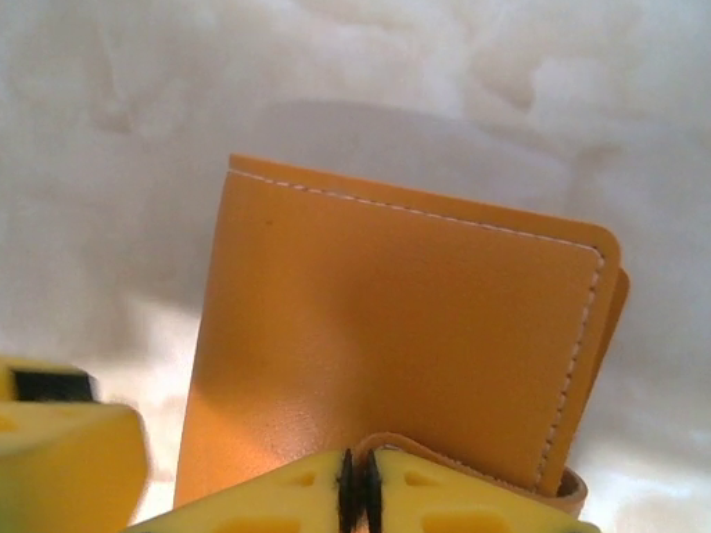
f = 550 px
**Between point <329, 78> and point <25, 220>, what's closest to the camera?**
point <329, 78>

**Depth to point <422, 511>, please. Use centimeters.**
6.9

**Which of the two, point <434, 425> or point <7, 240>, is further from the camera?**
point <7, 240>

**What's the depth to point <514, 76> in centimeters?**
10.1

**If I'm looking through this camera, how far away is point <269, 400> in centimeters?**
10.4

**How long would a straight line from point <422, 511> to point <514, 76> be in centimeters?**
7.7

